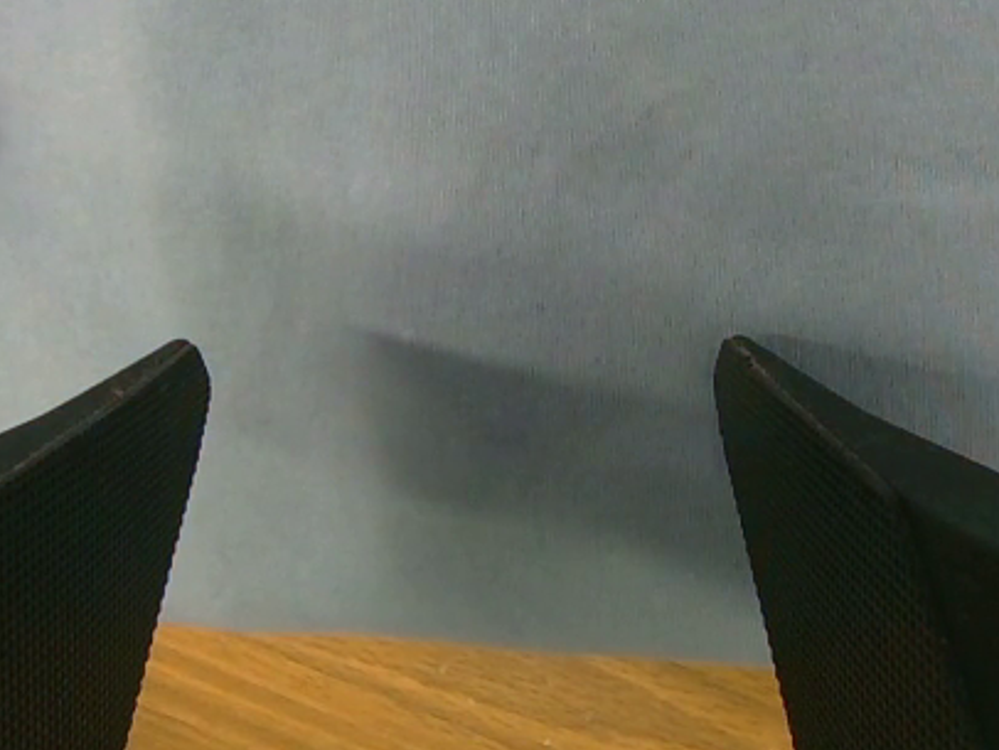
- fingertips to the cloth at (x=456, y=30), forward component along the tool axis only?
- 4.8 cm
